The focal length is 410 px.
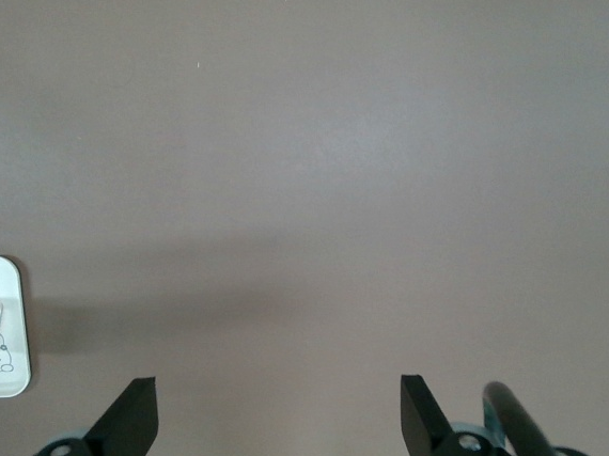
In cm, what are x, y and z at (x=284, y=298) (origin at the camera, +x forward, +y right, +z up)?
(63.3, -3.0, -10.8)

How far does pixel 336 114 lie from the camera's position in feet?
1.990

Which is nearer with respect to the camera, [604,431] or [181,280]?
[181,280]

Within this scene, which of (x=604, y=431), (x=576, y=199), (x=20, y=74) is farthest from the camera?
(x=604, y=431)

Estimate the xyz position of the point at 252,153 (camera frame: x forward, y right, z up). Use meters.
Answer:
(0.610, -0.076, 0.110)

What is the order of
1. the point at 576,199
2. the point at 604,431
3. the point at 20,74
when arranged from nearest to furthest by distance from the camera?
the point at 20,74 → the point at 576,199 → the point at 604,431

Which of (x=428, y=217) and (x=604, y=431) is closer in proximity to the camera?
(x=428, y=217)

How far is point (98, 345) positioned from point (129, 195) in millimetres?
238

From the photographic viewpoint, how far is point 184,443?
0.655 meters

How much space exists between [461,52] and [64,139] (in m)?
0.592

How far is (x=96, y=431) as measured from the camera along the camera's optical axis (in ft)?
0.375

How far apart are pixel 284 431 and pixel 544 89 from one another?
0.662 meters

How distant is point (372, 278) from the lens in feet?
2.078

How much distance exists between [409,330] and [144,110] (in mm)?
518

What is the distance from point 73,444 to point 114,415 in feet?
0.050

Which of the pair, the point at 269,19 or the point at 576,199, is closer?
the point at 269,19

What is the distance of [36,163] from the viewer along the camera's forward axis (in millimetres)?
603

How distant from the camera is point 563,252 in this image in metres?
0.636

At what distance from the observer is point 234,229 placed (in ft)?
2.036

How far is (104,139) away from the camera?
1.976 feet

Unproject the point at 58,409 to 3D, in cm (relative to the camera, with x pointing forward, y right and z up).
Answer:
(64.4, -38.8, -28.7)

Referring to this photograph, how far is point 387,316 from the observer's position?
0.640m

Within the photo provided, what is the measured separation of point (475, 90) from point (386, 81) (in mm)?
134
